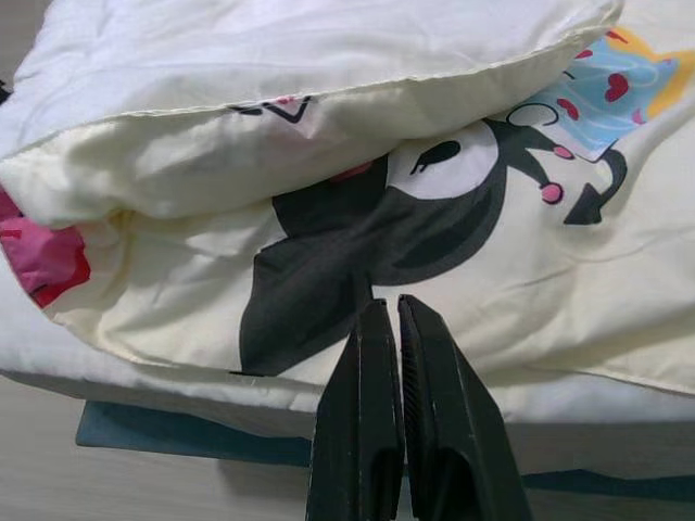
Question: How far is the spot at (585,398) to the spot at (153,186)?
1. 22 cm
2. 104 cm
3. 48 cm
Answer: 1.

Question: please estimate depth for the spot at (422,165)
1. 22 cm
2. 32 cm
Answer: 1.

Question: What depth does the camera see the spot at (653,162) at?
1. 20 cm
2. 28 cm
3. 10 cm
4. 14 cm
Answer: 1.

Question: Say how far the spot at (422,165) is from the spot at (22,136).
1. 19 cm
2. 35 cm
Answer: 1.

